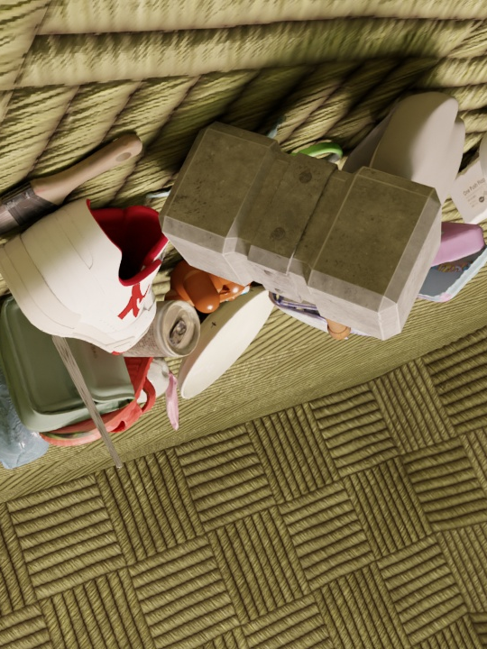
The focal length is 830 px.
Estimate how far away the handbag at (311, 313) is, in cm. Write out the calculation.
Edges: (274, 292), (360, 335)
Real size ≈ 12.3 cm
Apparent size = √((360 - 274)² + (335 - 292)²) = 96 px
Depth = focal length · real size / apparent size = 830 · 12.3 / 96 = 106.3 cm
